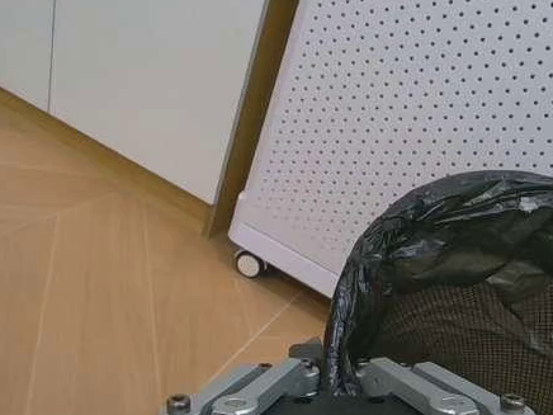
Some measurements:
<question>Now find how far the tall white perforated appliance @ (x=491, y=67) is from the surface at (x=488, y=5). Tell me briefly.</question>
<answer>Roughly 6.6 cm in a straight line.</answer>
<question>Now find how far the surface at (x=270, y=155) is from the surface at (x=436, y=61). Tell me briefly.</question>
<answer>Roughly 26.7 cm in a straight line.</answer>
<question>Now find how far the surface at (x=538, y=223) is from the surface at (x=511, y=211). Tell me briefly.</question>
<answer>Roughly 1.8 cm in a straight line.</answer>
